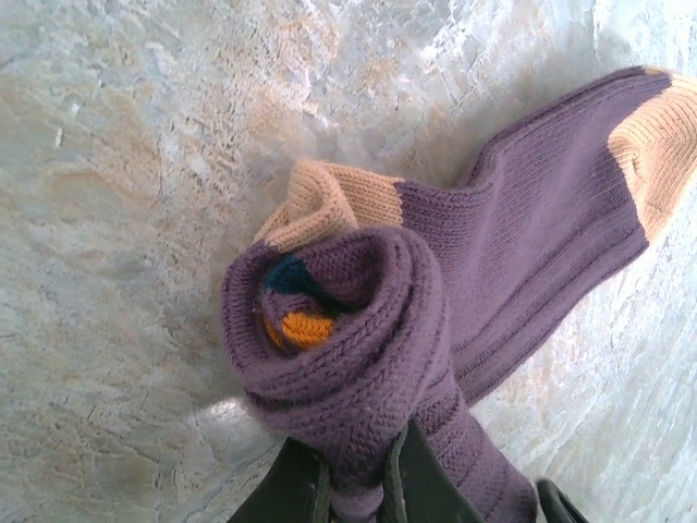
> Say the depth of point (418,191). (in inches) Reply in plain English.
From where the picture was taken, point (418,191) is about 3.8 inches away.
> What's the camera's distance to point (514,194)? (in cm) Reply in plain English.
Point (514,194) sits 13.0 centimeters from the camera.
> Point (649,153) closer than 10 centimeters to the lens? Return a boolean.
False
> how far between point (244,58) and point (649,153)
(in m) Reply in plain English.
Going straight from point (244,58) to point (649,153) covers 0.153 meters.
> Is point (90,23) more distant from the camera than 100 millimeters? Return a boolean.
False
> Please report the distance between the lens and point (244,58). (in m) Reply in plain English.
Measured from the camera, point (244,58) is 0.086 meters away.
